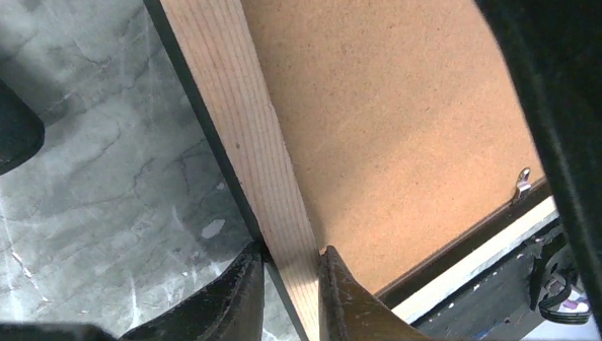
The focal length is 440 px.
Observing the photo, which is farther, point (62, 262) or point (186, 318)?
point (62, 262)

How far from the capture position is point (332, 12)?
116 millimetres

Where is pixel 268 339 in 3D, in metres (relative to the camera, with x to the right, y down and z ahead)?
(-0.014, 0.072, 0.183)

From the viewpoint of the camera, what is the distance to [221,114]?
0.103m

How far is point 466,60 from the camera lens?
0.149m

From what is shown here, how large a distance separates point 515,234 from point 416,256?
2.35 inches

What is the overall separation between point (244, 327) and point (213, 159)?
50mm

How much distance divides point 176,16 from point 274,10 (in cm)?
2.7

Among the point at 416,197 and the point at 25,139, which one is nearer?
the point at 25,139

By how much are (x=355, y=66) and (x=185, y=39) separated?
52 millimetres

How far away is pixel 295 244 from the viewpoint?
0.135 m

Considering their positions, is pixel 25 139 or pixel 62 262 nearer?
pixel 25 139

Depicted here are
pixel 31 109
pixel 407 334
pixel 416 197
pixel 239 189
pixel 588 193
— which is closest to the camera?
pixel 588 193

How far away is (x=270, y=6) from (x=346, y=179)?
6.1cm

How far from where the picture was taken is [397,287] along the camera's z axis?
192 mm

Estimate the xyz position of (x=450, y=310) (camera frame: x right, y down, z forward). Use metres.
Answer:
(0.091, 0.085, 0.259)

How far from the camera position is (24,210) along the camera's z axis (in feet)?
0.356

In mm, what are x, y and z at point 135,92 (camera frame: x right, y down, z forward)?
(-40, -19, 109)

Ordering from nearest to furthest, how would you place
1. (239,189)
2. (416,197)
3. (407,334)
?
(407,334)
(239,189)
(416,197)

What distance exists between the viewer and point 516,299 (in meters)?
0.304

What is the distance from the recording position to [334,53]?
12.2cm

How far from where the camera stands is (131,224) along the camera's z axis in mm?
125
